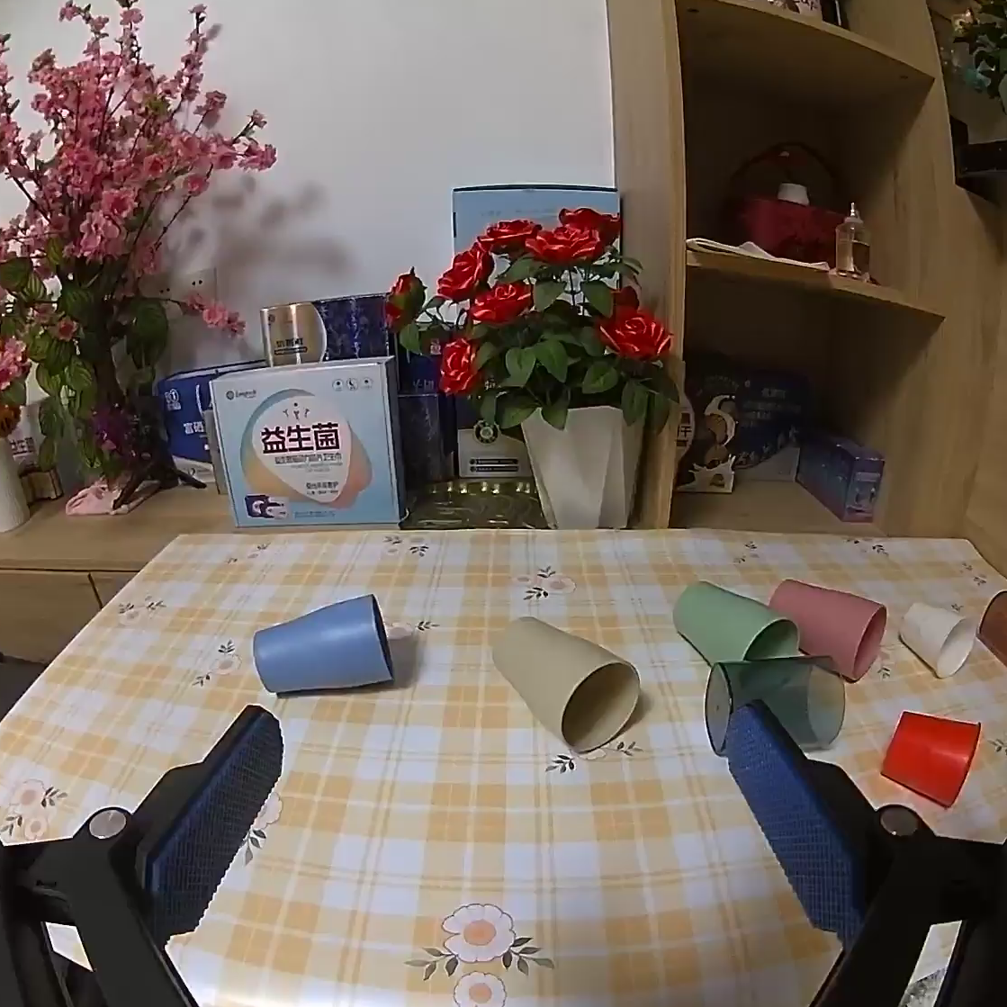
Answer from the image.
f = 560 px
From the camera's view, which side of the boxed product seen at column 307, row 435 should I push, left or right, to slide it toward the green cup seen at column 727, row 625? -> left
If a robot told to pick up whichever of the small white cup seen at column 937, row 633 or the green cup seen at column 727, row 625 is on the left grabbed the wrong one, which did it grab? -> the small white cup
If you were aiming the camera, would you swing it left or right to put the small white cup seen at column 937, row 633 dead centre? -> right
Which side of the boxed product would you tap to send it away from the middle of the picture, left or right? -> right
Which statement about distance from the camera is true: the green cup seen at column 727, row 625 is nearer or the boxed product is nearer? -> the green cup is nearer
